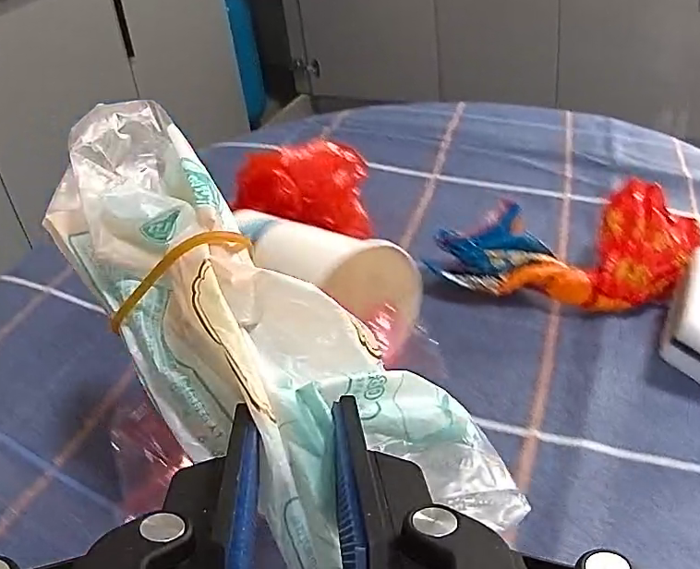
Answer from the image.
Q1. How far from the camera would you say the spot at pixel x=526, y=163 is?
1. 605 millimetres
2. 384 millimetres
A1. 2

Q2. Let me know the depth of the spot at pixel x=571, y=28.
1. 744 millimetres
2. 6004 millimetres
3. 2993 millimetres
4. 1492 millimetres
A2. 4

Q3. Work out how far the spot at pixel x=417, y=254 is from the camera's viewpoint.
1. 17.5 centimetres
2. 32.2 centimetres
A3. 2

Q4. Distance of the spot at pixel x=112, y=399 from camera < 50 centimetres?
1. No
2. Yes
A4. 2

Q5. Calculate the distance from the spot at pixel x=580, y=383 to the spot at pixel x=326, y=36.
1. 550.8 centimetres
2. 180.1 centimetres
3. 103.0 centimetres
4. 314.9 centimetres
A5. 2

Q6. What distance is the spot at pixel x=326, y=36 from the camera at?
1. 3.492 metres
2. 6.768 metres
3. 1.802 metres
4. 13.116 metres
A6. 3

